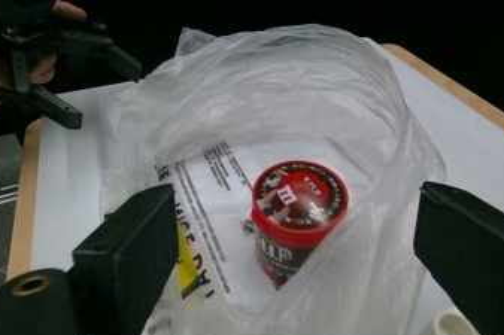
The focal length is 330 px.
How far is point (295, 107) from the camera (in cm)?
32.9
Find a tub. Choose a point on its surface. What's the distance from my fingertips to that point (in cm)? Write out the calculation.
Where the fingertips would meet: at (295, 197), depth ≈ 11.2 cm
Tub: at (297, 216), depth ≈ 20.2 cm
Forward = object depth − fingertip depth = 20.2 − 11.2 = 9.0 cm
Right of the fingertips ≈ 0.9 cm
Down from the fingertips ≈ 1.7 cm
Straight-line distance = √(forward² + right² + down²) = √(9.0² + 0.9² + 1.7²) = 9.2 cm
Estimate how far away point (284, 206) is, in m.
0.207
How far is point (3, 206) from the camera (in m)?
1.154
